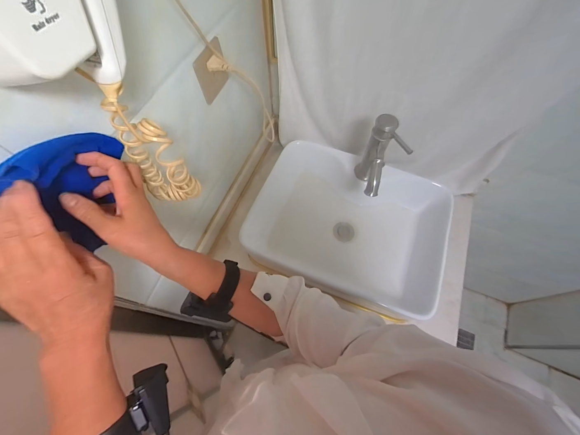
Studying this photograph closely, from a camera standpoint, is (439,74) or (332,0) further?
(439,74)

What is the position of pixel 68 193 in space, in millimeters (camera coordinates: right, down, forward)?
(-245, -26, 286)

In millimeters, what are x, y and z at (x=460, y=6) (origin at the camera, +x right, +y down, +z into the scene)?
(297, -367, 450)

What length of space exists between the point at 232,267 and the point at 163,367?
151 mm

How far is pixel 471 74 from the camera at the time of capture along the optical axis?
52.9cm

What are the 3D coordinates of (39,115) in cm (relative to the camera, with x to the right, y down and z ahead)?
(-26.0, -10.6, 26.8)

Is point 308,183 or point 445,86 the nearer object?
point 445,86

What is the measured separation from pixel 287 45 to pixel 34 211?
0.60 metres

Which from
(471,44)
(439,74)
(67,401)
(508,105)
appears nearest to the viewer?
(67,401)

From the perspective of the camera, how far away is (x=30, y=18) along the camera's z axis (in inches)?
6.74

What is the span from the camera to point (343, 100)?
0.68 meters

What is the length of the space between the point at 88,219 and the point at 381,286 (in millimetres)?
622

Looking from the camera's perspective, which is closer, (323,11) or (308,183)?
(323,11)

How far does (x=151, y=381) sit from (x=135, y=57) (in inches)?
16.70

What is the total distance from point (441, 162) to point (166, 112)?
0.72 meters

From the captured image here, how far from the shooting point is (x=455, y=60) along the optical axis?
53.9cm

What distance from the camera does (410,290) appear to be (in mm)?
638

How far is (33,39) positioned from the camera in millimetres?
176

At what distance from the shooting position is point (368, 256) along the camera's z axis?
28.07 inches

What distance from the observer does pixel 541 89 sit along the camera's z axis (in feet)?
1.80

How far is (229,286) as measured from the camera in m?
0.39

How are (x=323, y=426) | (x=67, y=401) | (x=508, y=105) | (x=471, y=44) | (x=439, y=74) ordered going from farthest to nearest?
(x=508, y=105), (x=439, y=74), (x=471, y=44), (x=67, y=401), (x=323, y=426)

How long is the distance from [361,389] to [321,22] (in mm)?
652
